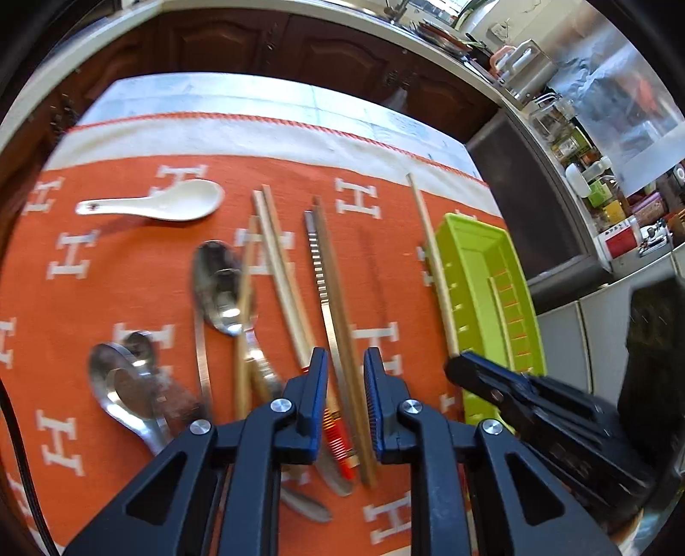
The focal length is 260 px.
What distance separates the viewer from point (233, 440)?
6.3 centimetres

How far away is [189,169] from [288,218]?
0.354 ft

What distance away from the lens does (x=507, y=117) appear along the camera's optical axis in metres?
0.613

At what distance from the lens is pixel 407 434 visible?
0.070m

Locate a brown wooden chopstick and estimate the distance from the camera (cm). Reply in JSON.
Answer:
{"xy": [338, 299], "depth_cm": 20.6}

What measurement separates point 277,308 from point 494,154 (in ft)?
2.950

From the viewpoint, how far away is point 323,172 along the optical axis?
251mm

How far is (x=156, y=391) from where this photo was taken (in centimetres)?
12.9

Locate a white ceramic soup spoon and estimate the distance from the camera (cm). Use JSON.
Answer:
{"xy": [167, 200], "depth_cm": 17.0}

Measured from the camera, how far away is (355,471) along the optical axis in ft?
0.529

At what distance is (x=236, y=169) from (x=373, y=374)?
0.215 metres

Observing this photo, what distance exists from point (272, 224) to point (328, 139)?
149 mm

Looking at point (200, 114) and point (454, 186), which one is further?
point (454, 186)

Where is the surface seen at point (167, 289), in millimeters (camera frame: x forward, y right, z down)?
(157, -123, 0)

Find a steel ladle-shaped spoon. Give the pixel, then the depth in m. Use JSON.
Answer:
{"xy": [124, 385], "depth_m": 0.118}

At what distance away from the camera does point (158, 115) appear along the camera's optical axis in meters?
0.199

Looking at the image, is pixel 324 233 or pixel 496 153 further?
pixel 496 153

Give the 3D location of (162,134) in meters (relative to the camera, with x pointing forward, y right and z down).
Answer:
(0.193, -0.188, -0.165)

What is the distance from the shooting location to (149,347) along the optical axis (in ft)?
0.439
